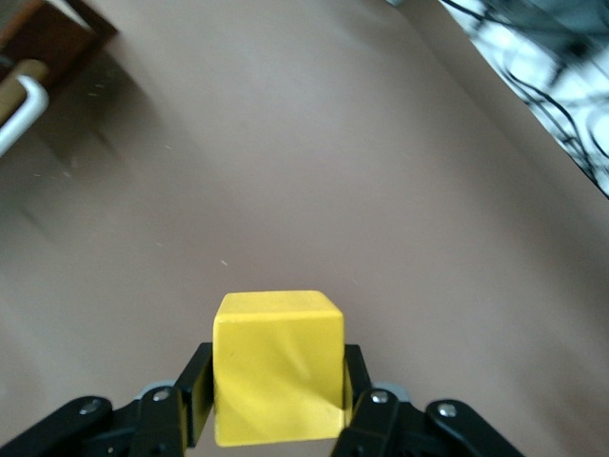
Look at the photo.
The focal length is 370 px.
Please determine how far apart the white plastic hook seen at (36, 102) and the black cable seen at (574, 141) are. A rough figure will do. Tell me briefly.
roughly 0.66 metres
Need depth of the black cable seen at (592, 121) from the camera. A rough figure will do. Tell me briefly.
0.48 metres or so.
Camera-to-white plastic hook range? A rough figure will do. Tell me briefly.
The white plastic hook sits about 0.40 metres away.
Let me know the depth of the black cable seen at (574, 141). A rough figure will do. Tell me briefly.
0.48 metres, roughly.
